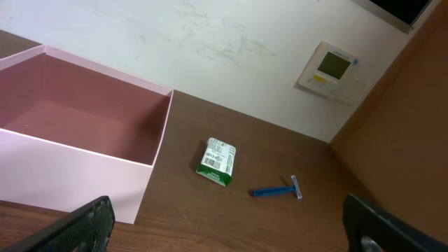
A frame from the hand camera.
<question>does the gripper need to shift left to line up with the blue razor at [273, 191]
(yes/no)</question>
<answer>No</answer>
<question>How far does the TCP still need to travel forward to reach the level of the blue razor at [273, 191]? Answer in a sentence.</question>
<answer>Measured along the approach axis, the fingertips are short of the blue razor at [273, 191] by 0.247 m.</answer>
